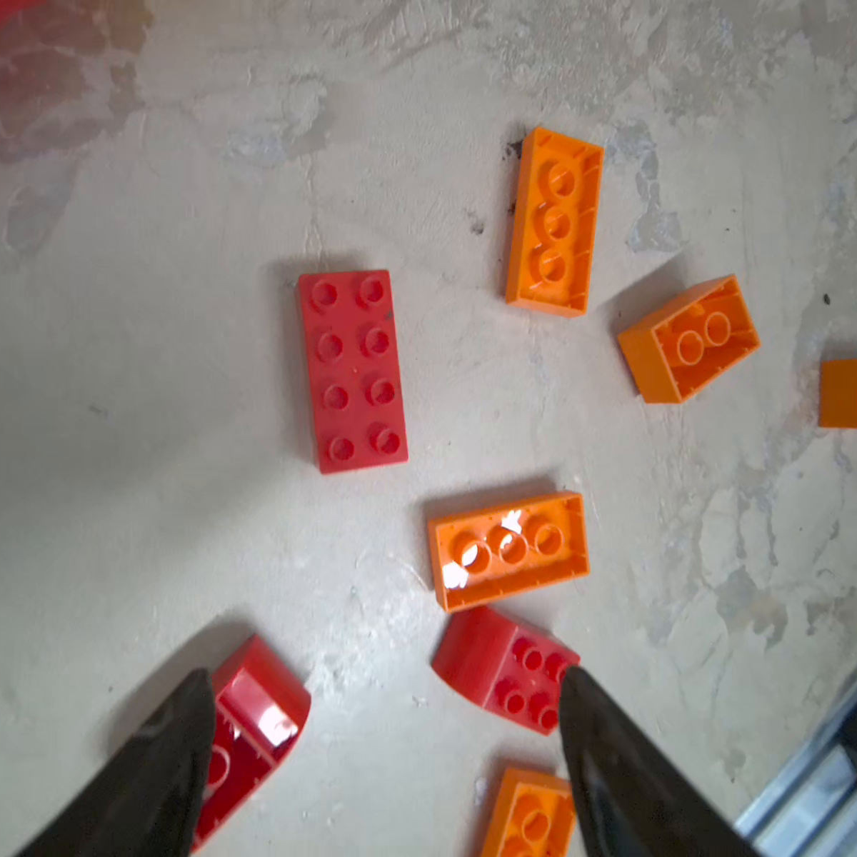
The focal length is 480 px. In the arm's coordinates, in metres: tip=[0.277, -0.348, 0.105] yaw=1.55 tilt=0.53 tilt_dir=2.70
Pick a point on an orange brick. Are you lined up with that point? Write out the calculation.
Orange brick: pixel (562, 162)
Where the gripper would land: (334, 562)
Offset right in the picture ≈ 0.087 m
Offset up in the picture ≈ 0.144 m
Picture right, in the arm's axes = (cos(yaw), sin(yaw)) = (cos(1.55), sin(1.55)) = (0.021, 1.000)
Picture up, in the arm's axes = (-sin(yaw), cos(yaw)) = (-1.000, 0.021)
Move = offset right · picture right + offset up · picture up = 0.087 · (0.021, 1.000) + 0.144 · (-1.000, 0.021) = (-0.142, 0.090) m
Goal = tip + move = (0.277, -0.348) + (-0.142, 0.090) = (0.135, -0.258) m
Length of the move = √((-0.142)² + 0.090²) = 0.168 m
Lined up (within 0.02 m)? 0.168 ≥ 0.02, so no
